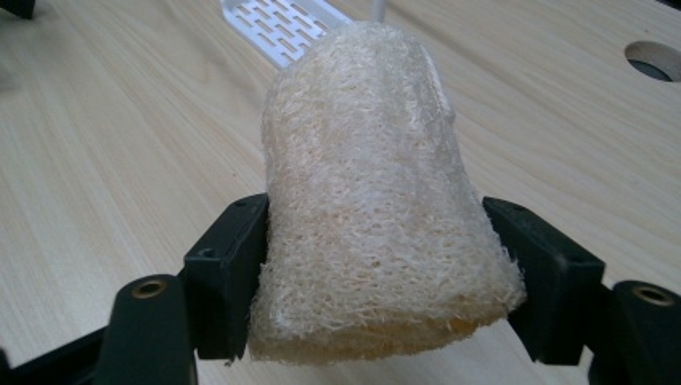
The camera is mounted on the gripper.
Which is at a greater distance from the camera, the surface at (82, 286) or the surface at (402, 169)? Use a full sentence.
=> Comparing how far the surface at (82, 286) and the surface at (402, 169) are from the camera, the farther is the surface at (82, 286).
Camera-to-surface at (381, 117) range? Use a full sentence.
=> From the lens, the surface at (381, 117) is about 82mm away.
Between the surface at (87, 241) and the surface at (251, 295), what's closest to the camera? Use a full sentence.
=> Comparing how far the surface at (87, 241) and the surface at (251, 295) are from the camera, the nearer is the surface at (251, 295).
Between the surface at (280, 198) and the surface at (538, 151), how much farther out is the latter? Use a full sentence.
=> The depth gap between the surface at (280, 198) and the farther surface at (538, 151) is 141mm.
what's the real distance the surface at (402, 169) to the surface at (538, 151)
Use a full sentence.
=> As the crow flies, the surface at (402, 169) to the surface at (538, 151) is 191mm.
